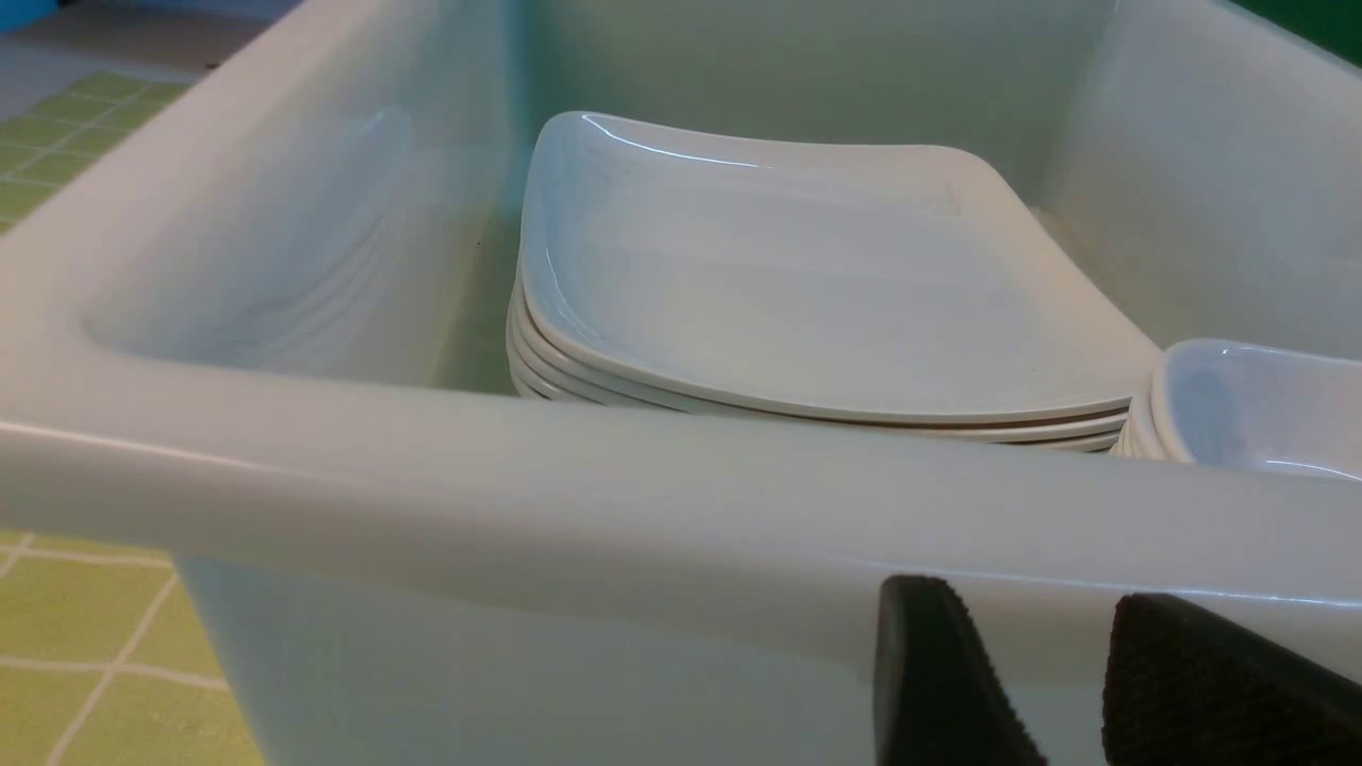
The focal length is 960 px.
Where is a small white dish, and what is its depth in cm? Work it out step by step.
Position in the image: (811, 280)
Edge pixels: (522, 248), (1110, 304)
Size in pixels = √((1110 - 522)² + (304 - 248)²) = 591 px
Real size ≈ 23.5 cm
Distance = focal length · real size / size in pixels = 960 · 23.5 / 591 = 38.2 cm
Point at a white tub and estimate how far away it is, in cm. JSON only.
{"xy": [541, 583], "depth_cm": 12.3}
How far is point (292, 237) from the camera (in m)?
0.217
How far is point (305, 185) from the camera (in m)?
0.225
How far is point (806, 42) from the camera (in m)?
0.540
